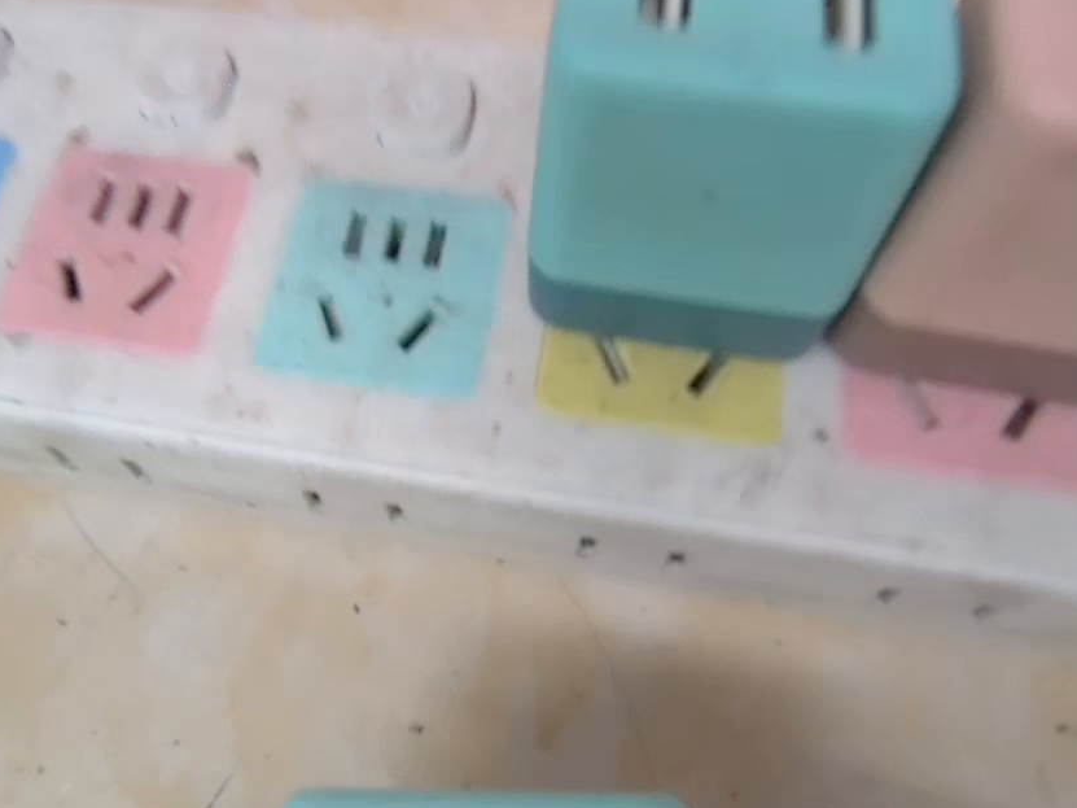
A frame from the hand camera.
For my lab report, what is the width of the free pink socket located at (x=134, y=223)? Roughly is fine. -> 3 centimeters
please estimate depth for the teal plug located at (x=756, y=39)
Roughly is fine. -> 8 centimeters
